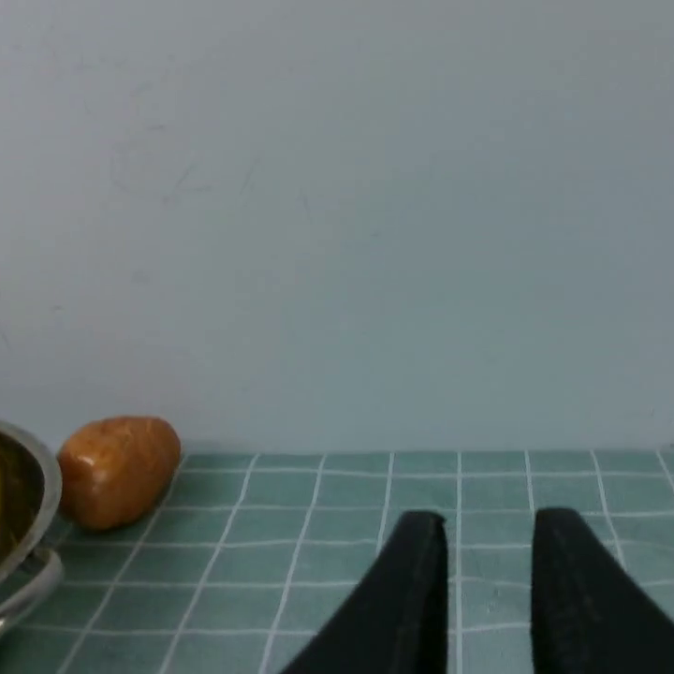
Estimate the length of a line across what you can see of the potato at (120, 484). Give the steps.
Actual span ~ 6.6 cm
Opposite edges: (117, 416), (123, 525)
Span in the image = sqrt((123 - 117)**2 + (525 - 416)**2) = 109 px
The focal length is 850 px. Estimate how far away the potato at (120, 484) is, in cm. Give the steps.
Depth = focal length * actual span / span in the image = 850 * 6.6 / 109 = 51.5 cm
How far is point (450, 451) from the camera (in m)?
0.604
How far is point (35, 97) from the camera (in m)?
0.502
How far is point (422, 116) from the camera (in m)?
0.507
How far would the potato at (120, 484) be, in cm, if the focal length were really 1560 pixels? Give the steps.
Depth = focal length * actual span / span in the image = 1560 * 6.6 / 109 = 94.5 cm
